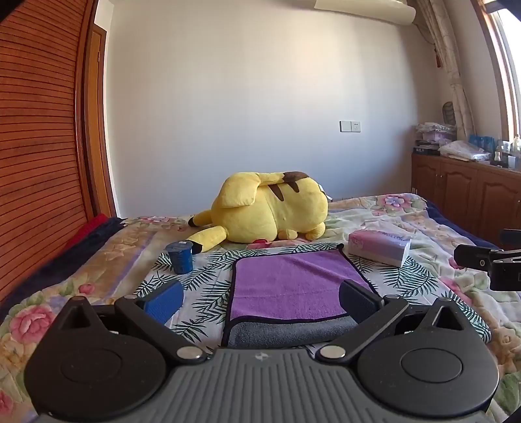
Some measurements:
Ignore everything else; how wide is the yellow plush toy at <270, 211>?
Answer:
About 8.3 inches
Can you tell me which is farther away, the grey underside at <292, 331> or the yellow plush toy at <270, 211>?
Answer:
The yellow plush toy
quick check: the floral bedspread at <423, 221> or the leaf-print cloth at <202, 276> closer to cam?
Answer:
The leaf-print cloth
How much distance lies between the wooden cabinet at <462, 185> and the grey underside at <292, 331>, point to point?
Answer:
About 58.8 inches
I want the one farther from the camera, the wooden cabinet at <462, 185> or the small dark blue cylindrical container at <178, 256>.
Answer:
The wooden cabinet
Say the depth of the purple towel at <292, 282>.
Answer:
About 18.8 inches
